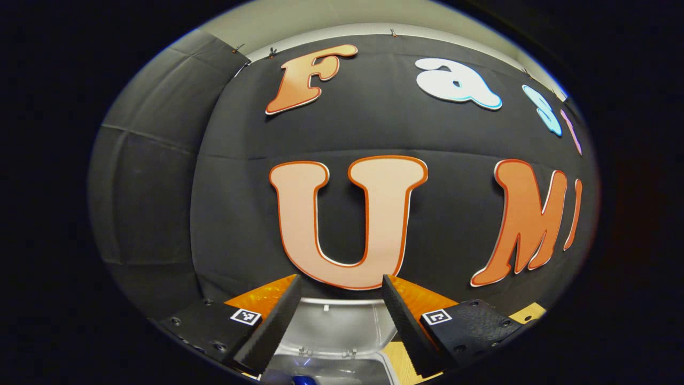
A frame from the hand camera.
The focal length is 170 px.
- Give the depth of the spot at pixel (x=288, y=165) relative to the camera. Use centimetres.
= 38.7
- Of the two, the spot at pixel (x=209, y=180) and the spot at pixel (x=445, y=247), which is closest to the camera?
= spot at pixel (x=445, y=247)
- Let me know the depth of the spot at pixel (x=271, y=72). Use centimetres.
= 45.9
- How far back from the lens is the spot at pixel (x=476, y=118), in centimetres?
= 26.3
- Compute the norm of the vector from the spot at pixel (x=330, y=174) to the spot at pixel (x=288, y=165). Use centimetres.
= 11.1
